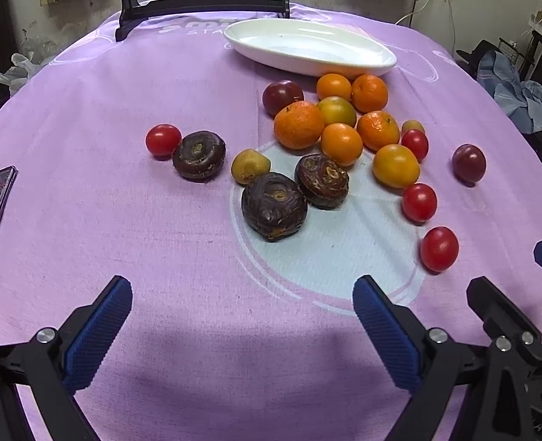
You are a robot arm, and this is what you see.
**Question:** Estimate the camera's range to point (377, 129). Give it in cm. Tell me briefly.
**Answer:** From the lens, point (377, 129) is about 22.3 centimetres away.

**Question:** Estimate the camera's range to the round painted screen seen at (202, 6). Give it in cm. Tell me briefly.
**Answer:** From the lens, the round painted screen seen at (202, 6) is about 42.0 centimetres away.

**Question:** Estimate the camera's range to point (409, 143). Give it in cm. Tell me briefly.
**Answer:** From the lens, point (409, 143) is about 23.2 centimetres away.

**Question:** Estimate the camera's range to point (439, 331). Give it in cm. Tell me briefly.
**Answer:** From the lens, point (439, 331) is about 7.2 centimetres away.

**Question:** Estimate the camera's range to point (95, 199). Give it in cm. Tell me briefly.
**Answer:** From the lens, point (95, 199) is about 18.1 centimetres away.

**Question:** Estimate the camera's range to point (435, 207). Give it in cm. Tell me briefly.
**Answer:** From the lens, point (435, 207) is about 18.6 centimetres away.

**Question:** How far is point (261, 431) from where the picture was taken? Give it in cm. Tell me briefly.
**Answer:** In this image, the depth of point (261, 431) is roughly 11.1 centimetres.

